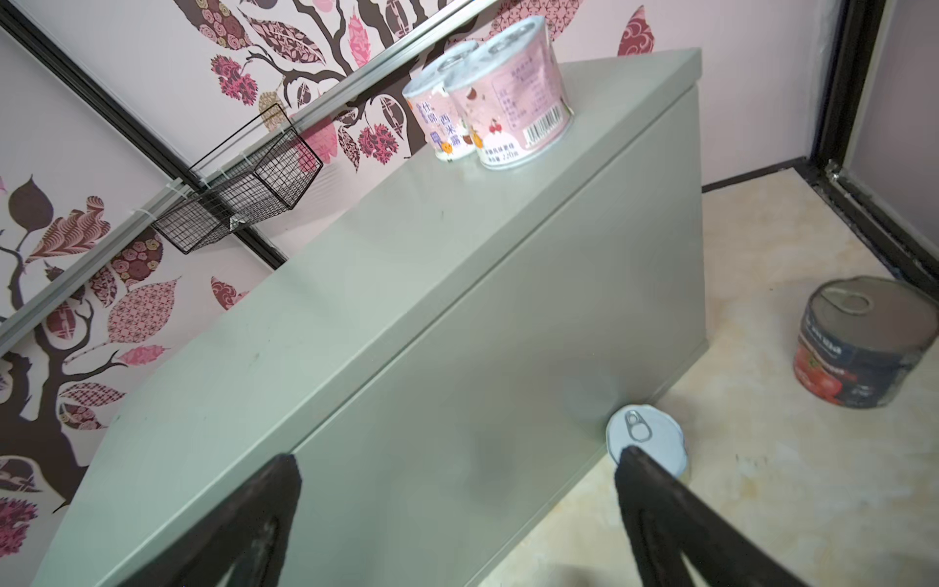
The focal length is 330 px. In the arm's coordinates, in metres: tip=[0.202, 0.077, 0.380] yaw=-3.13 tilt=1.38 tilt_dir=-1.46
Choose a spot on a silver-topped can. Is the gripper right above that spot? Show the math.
Silver-topped can: at (438, 117)
Where the gripper would land: (487, 495)
Error right in the image ≈ 0.002 m
Error up in the image ≈ 0.253 m
Image right, in the arm's axes = (cos(yaw), sin(yaw)) = (cos(-3.13), sin(-3.13)) = (-1.000, -0.012)
Image up, in the arm's axes = (-sin(yaw), cos(yaw)) = (0.012, -1.000)
Move = error right × image right + error up × image up = 0.002 × (-1.000, -0.012) + 0.253 × (0.012, -1.000) = (0.001, -0.253) m
Goal = tip + move = (0.202, 0.077) + (0.001, -0.253) = (0.203, -0.176) m
Distance to move = √(0.001² + (-0.253)²) = 0.253 m
Lined up (within 0.02 m)? 0.253 ≥ 0.02, so no
